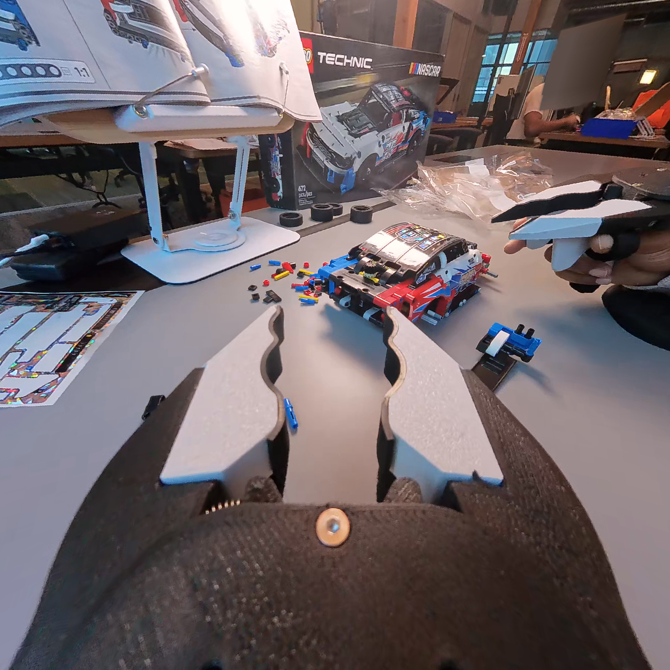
From the look of it, the surface at (526, 283) is 37.2 cm from the camera.
In this image, the depth of the surface at (668, 357) is roughly 26.6 cm.
Seen from the camera, the surface at (564, 176) lies at a depth of 84.0 cm.
With the surface at (483, 620) set to zero depth, the surface at (336, 253) sits at 38.5 cm.
